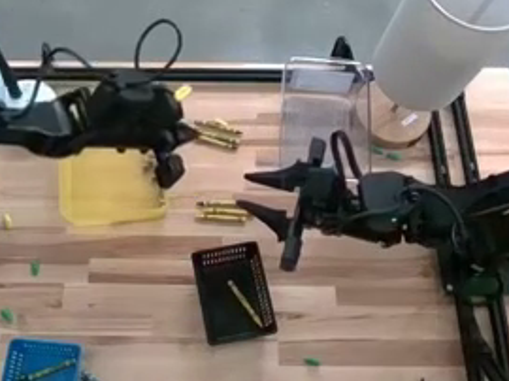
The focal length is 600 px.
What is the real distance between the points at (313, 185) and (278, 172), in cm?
9.0
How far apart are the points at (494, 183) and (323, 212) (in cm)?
21.4
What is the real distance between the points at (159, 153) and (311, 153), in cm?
24.2
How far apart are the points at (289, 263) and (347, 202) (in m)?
0.112
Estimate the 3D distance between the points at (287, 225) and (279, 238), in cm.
2.7
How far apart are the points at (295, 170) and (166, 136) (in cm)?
22.1
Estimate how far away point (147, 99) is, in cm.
90.3
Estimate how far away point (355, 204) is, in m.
0.780
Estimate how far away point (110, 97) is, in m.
0.817
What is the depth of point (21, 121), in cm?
78.8
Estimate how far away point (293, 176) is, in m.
0.807
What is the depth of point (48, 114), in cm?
81.9
